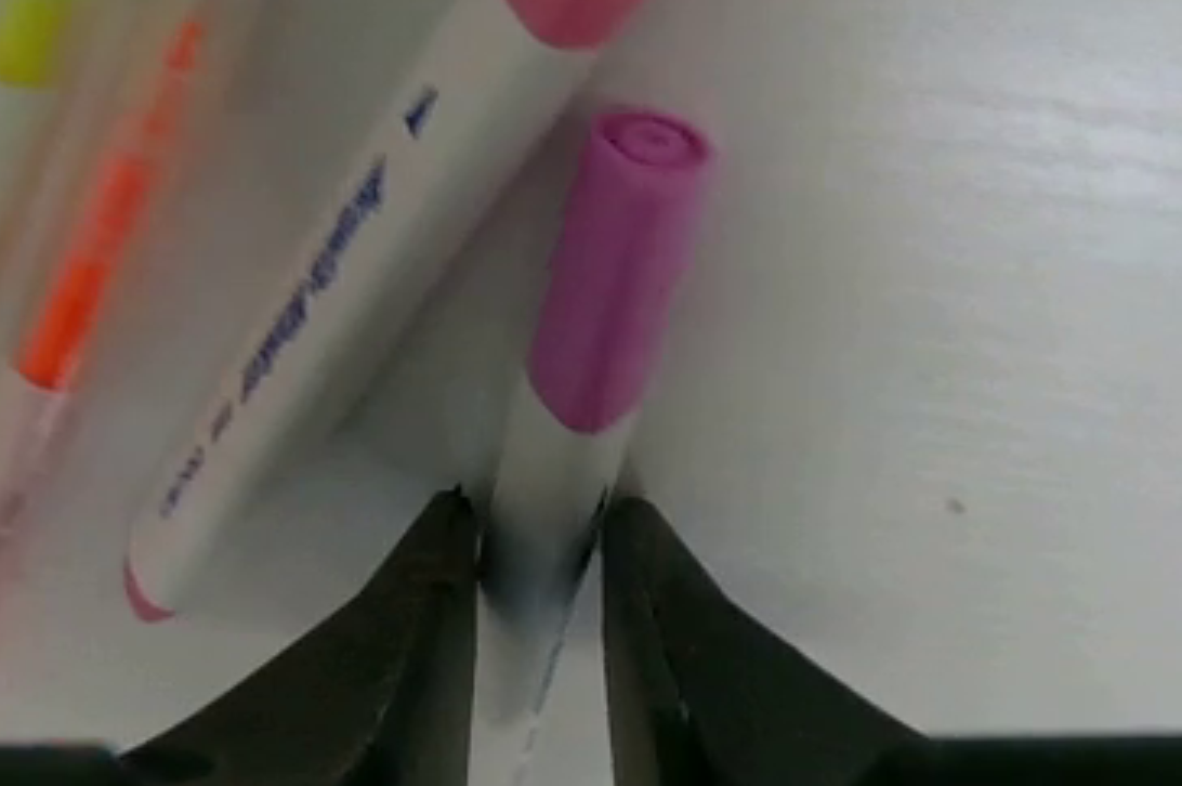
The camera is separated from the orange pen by 14 centimeters.
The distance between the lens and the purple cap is 11 centimeters.
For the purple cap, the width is 1 centimeter.
